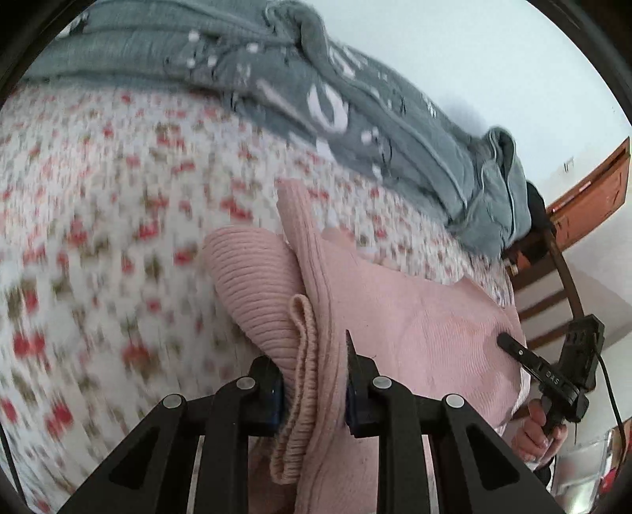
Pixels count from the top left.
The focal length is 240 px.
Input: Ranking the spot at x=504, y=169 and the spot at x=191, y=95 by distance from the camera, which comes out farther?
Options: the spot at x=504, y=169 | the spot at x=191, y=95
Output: the spot at x=504, y=169
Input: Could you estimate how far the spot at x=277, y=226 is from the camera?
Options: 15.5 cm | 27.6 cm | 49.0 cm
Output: 27.6 cm
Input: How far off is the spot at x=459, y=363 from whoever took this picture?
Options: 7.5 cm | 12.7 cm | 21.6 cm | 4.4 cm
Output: 21.6 cm
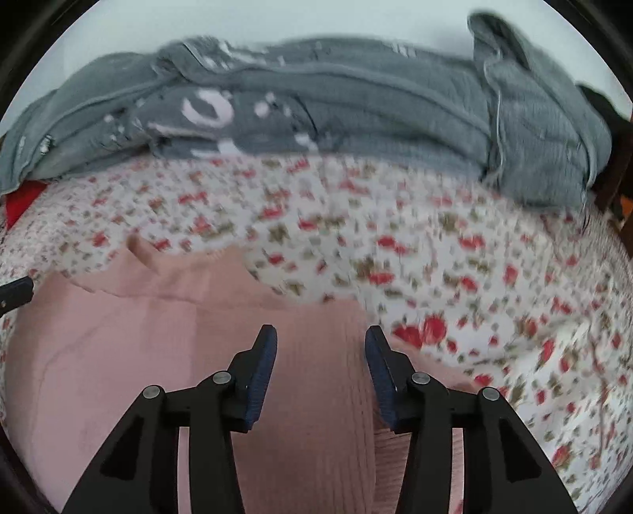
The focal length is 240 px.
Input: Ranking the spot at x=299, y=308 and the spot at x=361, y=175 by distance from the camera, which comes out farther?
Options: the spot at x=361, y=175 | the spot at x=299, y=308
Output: the spot at x=361, y=175
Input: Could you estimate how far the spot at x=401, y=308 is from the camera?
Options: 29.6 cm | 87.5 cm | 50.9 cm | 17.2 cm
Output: 17.2 cm
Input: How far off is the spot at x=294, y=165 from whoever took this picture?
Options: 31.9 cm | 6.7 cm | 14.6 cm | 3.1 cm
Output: 31.9 cm
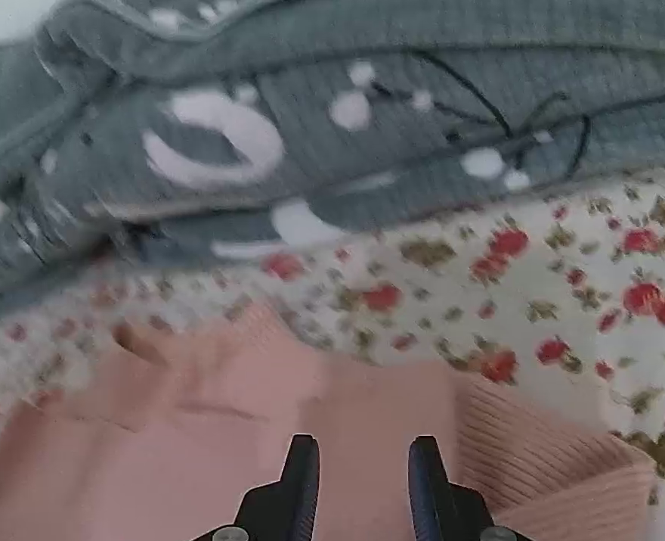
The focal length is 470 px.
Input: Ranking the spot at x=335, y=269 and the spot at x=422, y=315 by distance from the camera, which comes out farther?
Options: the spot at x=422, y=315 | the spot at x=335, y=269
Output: the spot at x=335, y=269
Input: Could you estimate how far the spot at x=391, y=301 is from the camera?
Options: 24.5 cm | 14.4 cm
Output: 24.5 cm
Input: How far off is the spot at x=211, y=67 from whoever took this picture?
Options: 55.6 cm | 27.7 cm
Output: 27.7 cm
